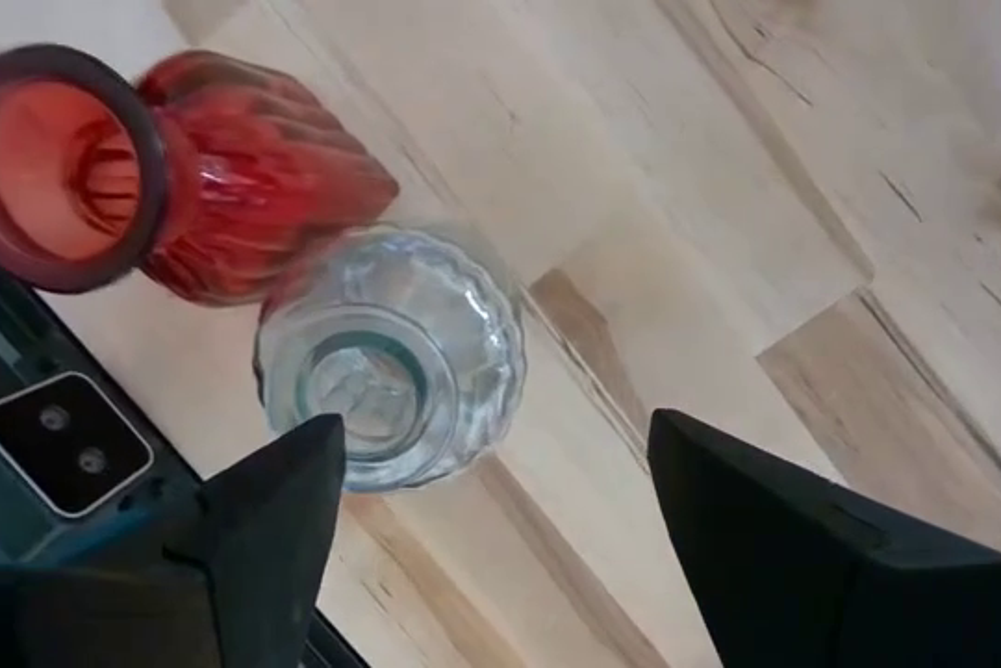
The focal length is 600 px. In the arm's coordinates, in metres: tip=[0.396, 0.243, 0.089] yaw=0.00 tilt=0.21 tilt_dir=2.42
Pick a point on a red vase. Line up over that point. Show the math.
Red vase: at (152, 177)
Where the gripper would land: (500, 419)
Error right in the picture ≈ -0.053 m
Error up in the picture ≈ 0.045 m
Picture right, in the arm's axes = (cos(yaw), sin(yaw)) = (cos(0.00), sin(0.00)) = (1.000, 0.000)
Picture up, in the arm's axes = (-sin(yaw), cos(yaw)) = (0.000, 1.000)
Move = error right * picture right + error up * picture up = -0.053 * (1.000, 0.000) + 0.045 * (0.000, 1.000) = (-0.053, 0.045) m
Goal = tip + move = (0.396, 0.243) + (-0.053, 0.045) = (0.343, 0.288) m
Length of the move = sqrt((-0.053)^2 + 0.045^2) = 0.070 m
Lined up to begin with (within 0.02 m)? 0.070 >= 0.02, so no
